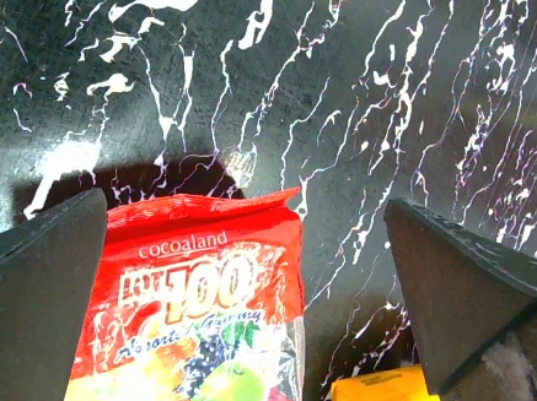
So how far away from us is the red candy bag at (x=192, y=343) in this picture?
[a] 25.1 inches
[b] 9.0 inches
[c] 15.0 inches
=> b
How far sideways must you move the gripper to be aligned with the red candy bag?
[a] right by 1.1 inches
[b] left by 1.1 inches
=> b
